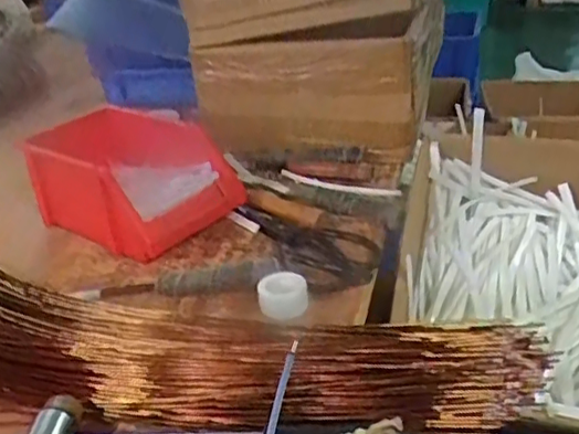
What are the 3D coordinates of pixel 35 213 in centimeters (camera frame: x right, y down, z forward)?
(-32.5, -0.4, 86.0)

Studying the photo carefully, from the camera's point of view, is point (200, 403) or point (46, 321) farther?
point (46, 321)

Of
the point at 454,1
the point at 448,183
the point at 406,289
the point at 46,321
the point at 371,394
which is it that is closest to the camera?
the point at 371,394

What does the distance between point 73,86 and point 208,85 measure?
0.43m

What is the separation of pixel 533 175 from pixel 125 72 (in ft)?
2.28

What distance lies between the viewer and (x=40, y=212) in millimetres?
853

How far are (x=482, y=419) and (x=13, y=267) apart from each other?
53.1 centimetres

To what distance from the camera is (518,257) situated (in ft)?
2.74

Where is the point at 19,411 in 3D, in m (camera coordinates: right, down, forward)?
(-0.226, 0.163, 0.560)

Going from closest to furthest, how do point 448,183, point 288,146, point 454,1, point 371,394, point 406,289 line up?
point 371,394 < point 406,289 < point 448,183 < point 288,146 < point 454,1

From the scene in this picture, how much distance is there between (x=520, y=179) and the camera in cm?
82.9

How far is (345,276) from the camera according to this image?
0.70 m

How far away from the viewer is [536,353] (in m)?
0.59

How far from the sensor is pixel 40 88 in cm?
123.7

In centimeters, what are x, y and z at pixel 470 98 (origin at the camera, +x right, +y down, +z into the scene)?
(42.6, -27.8, 159.6)

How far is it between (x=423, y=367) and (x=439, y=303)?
1.076 feet

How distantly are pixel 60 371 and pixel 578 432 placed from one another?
0.48 metres

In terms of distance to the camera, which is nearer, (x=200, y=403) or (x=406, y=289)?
(x=200, y=403)

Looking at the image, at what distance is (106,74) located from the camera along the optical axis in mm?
1178

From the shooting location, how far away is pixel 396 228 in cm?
77.2

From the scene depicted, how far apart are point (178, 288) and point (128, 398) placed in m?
0.15

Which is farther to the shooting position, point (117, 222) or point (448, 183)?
point (448, 183)

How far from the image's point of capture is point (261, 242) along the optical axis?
0.77 metres
